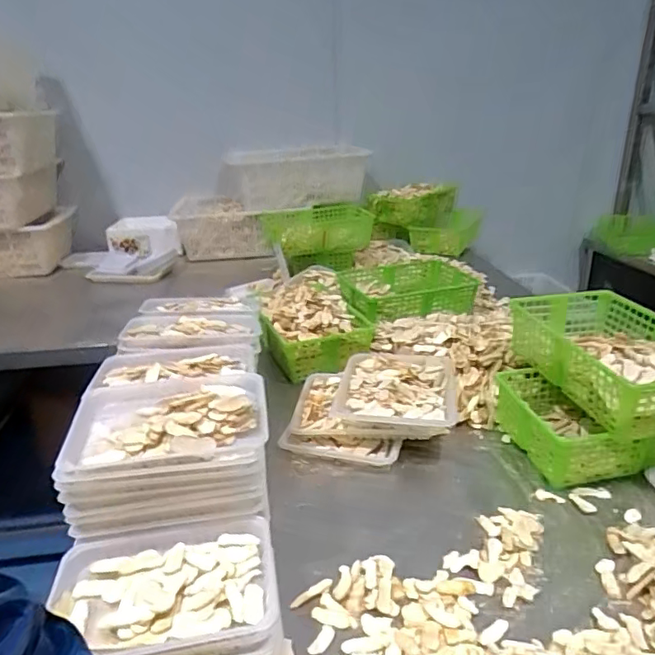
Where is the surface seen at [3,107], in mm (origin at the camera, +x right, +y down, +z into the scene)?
(-995, -676, 1676)

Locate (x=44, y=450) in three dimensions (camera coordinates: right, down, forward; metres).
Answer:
(-0.939, 0.410, 1.812)

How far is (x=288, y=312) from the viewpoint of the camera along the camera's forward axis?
127.0 centimetres

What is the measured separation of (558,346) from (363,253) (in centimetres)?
109.8

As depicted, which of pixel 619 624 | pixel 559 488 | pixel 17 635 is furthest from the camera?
pixel 559 488

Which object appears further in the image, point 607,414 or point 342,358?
point 342,358

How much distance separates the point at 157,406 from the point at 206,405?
0.235 ft

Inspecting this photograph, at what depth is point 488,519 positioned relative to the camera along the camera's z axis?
787 mm

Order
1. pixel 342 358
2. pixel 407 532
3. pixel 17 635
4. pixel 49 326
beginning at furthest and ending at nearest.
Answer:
pixel 49 326, pixel 342 358, pixel 407 532, pixel 17 635

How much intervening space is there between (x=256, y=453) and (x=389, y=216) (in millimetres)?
1572

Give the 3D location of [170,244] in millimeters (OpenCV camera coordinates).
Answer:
(-615, -324, 2134)

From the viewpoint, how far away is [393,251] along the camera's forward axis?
1.967 metres

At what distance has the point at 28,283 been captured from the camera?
1.938 metres

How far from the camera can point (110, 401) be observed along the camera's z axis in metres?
0.738

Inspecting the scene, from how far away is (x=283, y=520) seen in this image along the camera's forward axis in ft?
2.563

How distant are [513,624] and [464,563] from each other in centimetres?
9.3

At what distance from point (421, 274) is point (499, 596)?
3.473 feet

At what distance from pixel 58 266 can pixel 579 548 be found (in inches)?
75.37

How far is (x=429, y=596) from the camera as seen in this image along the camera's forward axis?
663mm

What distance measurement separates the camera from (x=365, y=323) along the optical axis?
4.000 feet

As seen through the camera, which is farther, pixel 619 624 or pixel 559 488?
pixel 559 488

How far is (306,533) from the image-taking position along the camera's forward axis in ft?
2.496

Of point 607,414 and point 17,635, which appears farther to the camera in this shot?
point 607,414
